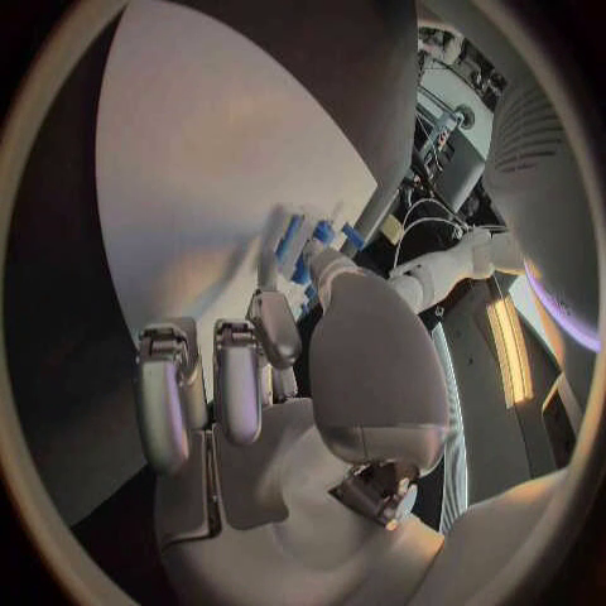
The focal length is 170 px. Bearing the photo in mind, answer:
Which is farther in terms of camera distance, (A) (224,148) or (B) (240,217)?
(B) (240,217)

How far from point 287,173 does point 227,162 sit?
48 mm

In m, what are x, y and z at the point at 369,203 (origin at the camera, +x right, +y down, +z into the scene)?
(0.154, -0.171, 0.328)

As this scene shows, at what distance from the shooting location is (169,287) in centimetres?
8.2

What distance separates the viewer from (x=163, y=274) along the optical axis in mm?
74

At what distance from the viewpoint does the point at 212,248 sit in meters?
0.094

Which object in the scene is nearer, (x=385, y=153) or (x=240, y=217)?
(x=240, y=217)

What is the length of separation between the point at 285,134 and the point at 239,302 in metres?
0.119

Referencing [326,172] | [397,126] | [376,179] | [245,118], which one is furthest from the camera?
[376,179]

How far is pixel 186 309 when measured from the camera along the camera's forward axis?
0.340ft

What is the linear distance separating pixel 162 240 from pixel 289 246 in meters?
0.101

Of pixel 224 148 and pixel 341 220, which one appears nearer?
pixel 224 148

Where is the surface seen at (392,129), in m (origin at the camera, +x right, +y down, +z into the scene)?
(0.140, -0.207, 0.182)

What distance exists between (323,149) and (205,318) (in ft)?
0.476

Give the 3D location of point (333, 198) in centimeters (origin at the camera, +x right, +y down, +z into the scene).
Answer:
(4.1, -9.6, 18.1)

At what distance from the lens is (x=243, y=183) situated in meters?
0.083

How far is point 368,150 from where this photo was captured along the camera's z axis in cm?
17.0

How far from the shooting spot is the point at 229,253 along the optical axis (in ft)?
0.356

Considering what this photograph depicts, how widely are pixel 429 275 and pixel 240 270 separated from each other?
1.416ft

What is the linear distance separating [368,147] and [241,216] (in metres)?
0.175

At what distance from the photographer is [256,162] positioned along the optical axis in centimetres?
8.0

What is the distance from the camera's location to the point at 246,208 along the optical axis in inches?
3.81

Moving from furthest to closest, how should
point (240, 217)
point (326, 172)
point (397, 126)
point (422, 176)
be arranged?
point (422, 176)
point (397, 126)
point (326, 172)
point (240, 217)
